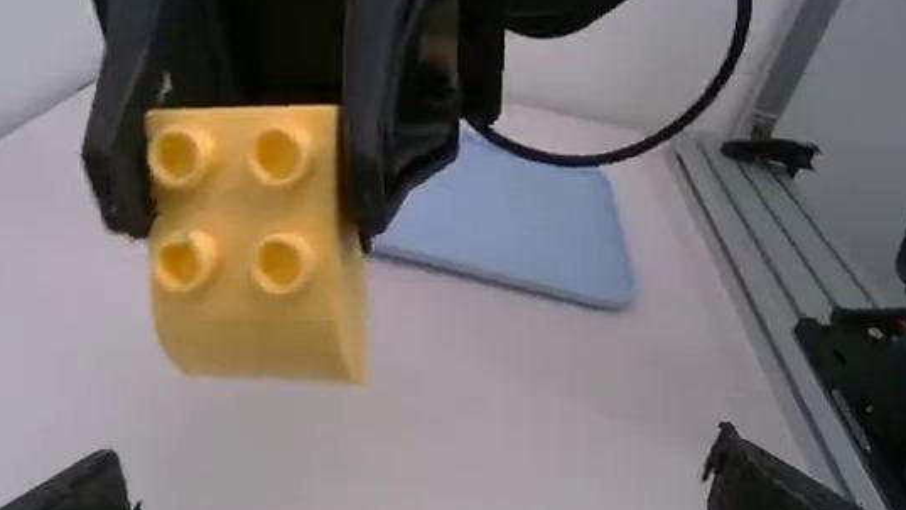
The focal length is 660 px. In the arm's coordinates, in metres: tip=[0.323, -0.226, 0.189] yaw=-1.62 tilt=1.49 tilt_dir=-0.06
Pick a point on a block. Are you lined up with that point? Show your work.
Block: at (262, 242)
Going straight down, the gripper lands: below the image
Offset right in the image ≈ -0.027 m
Offset up in the image ≈ 0.019 m
Image right, in the arm's axes = (cos(yaw), sin(yaw)) = (cos(-1.62), sin(-1.62)) = (-0.049, -0.999)
Image up, in the arm's axes = (-sin(yaw), cos(yaw)) = (0.999, -0.049)
Move = offset right * image right + offset up * image up = -0.027 * (-0.049, -0.999) + 0.019 * (0.999, -0.049) = (0.020, 0.026) m
Goal = tip + move = (0.323, -0.226) + (0.020, 0.026) = (0.343, -0.200) m
Length of the move = sqrt(0.020^2 + 0.026^2) = 0.033 m
Lined up (within 0.02 m)? 0.033 >= 0.02, so no
